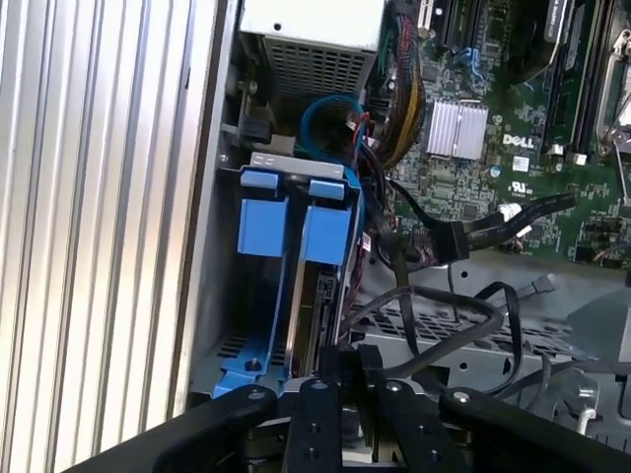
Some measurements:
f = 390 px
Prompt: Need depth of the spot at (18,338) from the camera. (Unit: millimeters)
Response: The camera is separated from the spot at (18,338) by 344mm.

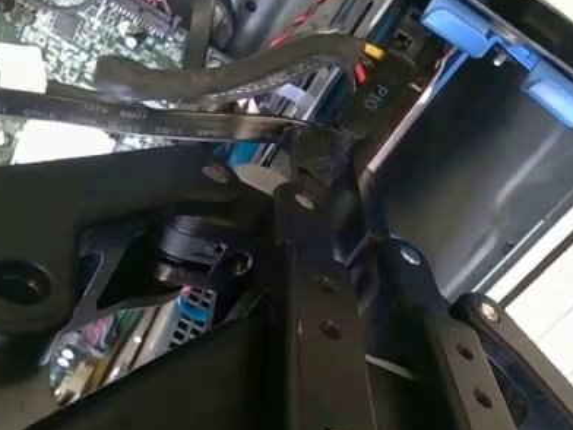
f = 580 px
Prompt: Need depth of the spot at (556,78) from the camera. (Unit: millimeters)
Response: The camera is separated from the spot at (556,78) by 137mm.

